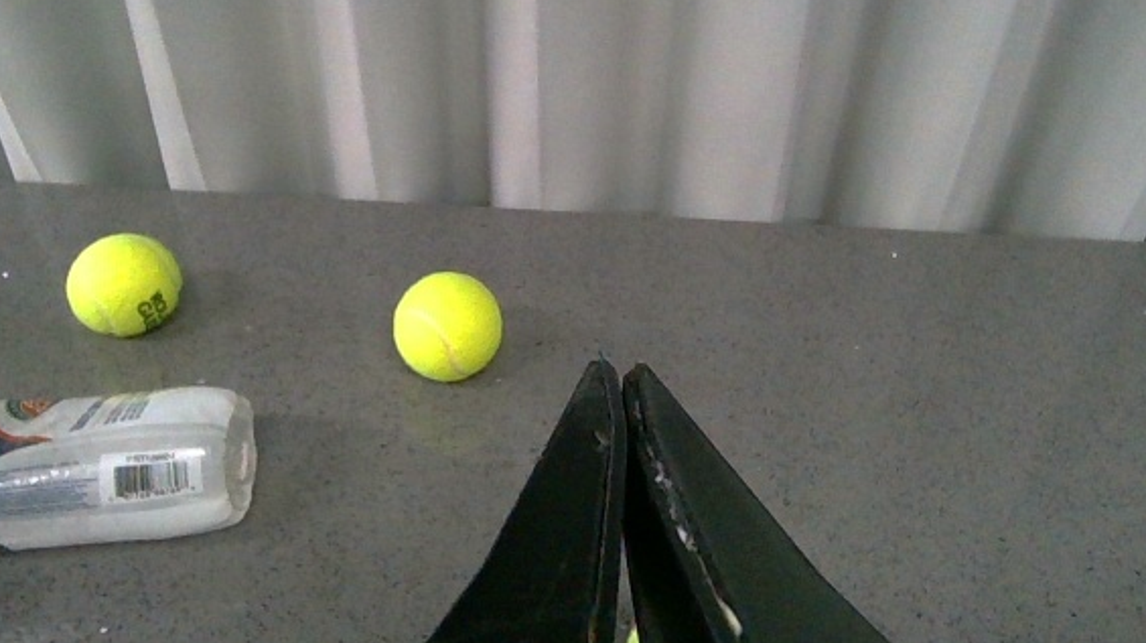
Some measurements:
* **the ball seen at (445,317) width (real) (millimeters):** 65
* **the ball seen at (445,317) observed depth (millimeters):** 487
